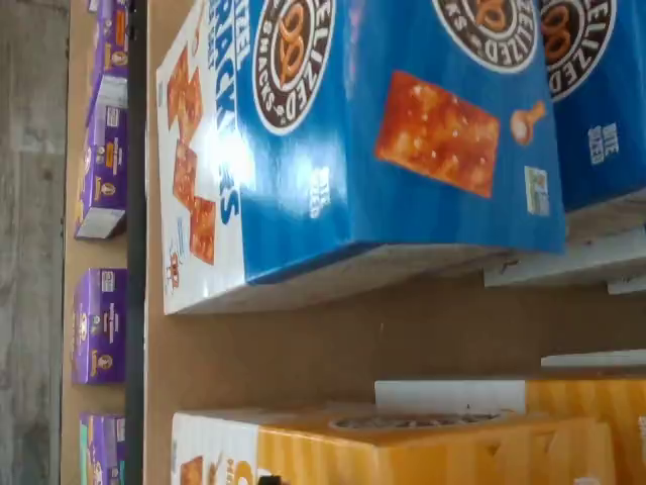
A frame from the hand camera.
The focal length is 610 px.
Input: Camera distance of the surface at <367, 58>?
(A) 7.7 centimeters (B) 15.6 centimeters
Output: B
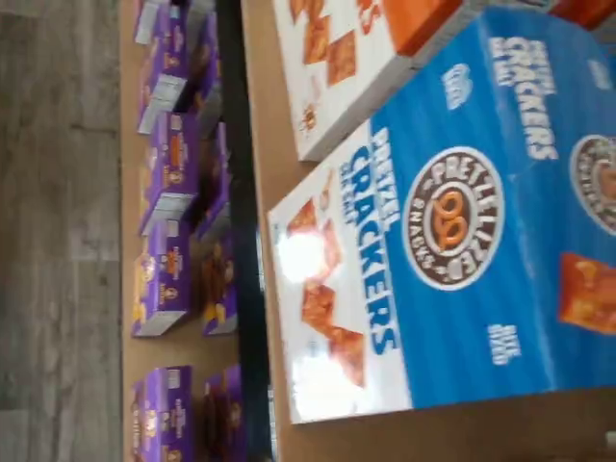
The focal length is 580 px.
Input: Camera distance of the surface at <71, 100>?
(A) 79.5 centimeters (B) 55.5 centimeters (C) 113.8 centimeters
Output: C
